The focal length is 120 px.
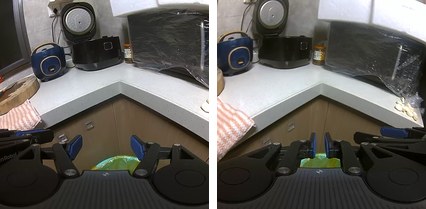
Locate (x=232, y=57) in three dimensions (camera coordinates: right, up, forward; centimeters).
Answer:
(-41.0, 22.2, 41.4)

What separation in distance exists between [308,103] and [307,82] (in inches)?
3.31

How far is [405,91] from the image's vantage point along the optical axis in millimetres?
432

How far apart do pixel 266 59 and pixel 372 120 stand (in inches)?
24.01

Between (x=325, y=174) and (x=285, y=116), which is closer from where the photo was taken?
(x=325, y=174)

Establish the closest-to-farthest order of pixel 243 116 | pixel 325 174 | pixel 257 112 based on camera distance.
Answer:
pixel 325 174 < pixel 243 116 < pixel 257 112

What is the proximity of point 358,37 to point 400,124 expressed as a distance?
0.390 meters

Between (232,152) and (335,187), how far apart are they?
31.5 cm

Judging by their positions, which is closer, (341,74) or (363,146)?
(363,146)

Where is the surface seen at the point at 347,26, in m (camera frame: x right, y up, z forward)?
(0.121, 0.352, 0.450)

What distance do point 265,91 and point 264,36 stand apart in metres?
0.510

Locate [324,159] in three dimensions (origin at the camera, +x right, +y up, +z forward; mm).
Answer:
(17, -284, 572)

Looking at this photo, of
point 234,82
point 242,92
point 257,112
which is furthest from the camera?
point 234,82

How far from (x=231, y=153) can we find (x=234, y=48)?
1.503ft

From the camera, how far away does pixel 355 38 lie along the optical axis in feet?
1.507

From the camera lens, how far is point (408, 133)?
0.508 ft

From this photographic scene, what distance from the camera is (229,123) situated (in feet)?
0.689

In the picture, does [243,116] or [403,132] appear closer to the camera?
[403,132]

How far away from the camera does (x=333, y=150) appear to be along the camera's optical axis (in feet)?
0.334

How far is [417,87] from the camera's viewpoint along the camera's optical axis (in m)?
0.406

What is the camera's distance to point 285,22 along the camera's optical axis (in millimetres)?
702

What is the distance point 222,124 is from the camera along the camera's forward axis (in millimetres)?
208

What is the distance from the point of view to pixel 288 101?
1.190 ft
